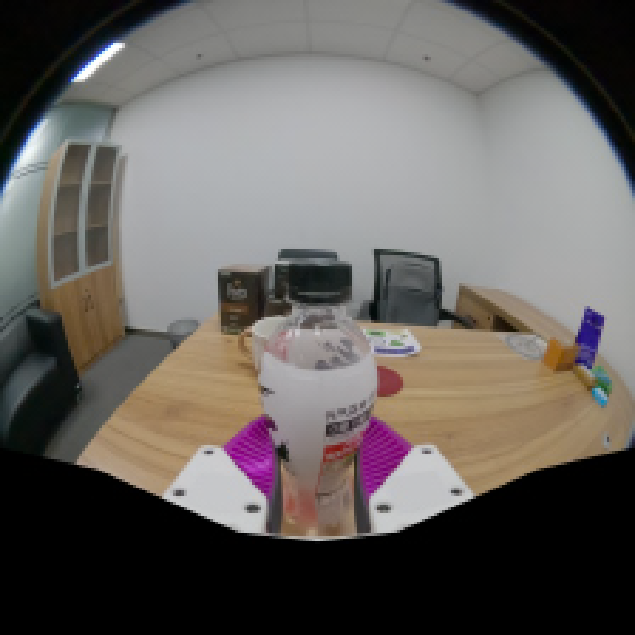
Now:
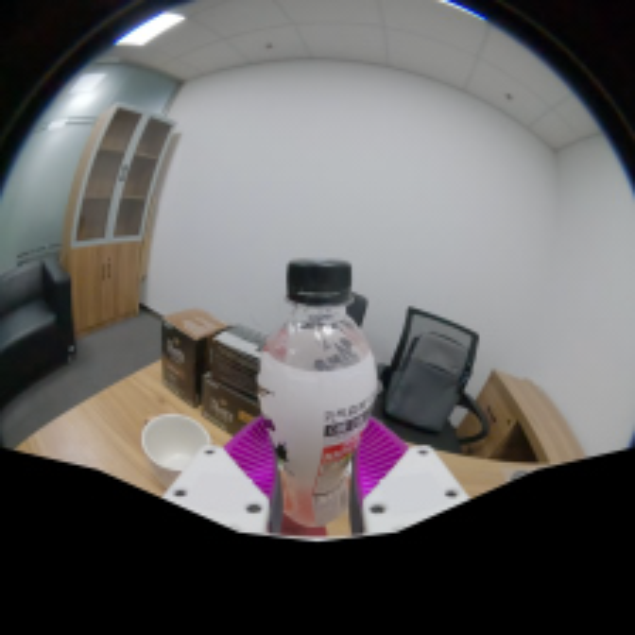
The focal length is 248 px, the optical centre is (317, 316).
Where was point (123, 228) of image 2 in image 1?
[92, 257]
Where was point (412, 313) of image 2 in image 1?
[378, 253]
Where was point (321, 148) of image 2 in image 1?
[264, 137]
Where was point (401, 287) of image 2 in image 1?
[361, 238]
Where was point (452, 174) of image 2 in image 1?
[383, 134]
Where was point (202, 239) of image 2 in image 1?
[171, 245]
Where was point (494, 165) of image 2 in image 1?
[420, 119]
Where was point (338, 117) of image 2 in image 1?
[274, 107]
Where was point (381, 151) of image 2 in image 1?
[318, 128]
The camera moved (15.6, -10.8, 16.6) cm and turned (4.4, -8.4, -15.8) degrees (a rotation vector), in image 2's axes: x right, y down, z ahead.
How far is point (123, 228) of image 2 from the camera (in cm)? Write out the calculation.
Same point in image 1: (92, 257)
Lens distortion: too large to triangulate
Estimated depth ≈ 147.0 cm
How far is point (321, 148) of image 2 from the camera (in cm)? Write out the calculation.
Same point in image 1: (264, 137)
Lens distortion: too large to triangulate
Estimated depth ≈ 135.2 cm
